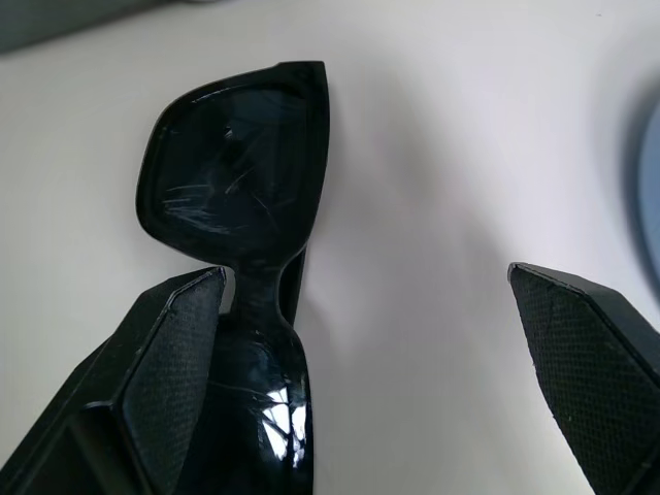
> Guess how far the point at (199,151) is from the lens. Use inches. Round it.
5 in
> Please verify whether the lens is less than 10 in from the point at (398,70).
yes
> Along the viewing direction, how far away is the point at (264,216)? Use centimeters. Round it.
11 cm
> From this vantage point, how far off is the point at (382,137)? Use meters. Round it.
0.15 m
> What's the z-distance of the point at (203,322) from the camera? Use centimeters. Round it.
9 cm
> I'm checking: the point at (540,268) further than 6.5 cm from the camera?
yes
